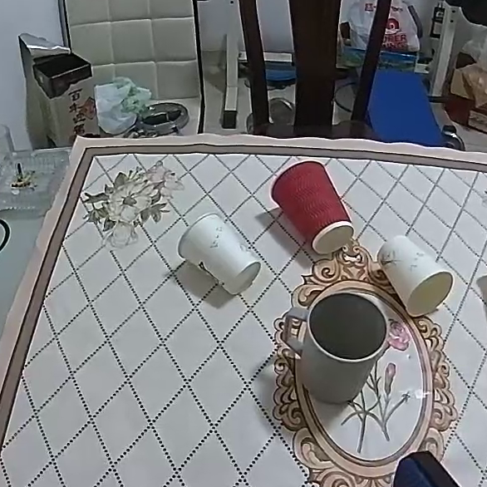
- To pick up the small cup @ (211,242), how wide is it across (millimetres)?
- 63 millimetres wide.
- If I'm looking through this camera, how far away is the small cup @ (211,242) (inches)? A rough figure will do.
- The camera is 24 inches from the small cup @ (211,242).
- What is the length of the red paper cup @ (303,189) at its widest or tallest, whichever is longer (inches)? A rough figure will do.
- My estimate is 5 inches.
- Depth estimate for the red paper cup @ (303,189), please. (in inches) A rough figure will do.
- It's about 26 inches away.
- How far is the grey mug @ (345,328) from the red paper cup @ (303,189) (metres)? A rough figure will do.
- Roughly 0.23 metres.
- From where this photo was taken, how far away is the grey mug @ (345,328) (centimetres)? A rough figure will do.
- About 52 centimetres from the camera.
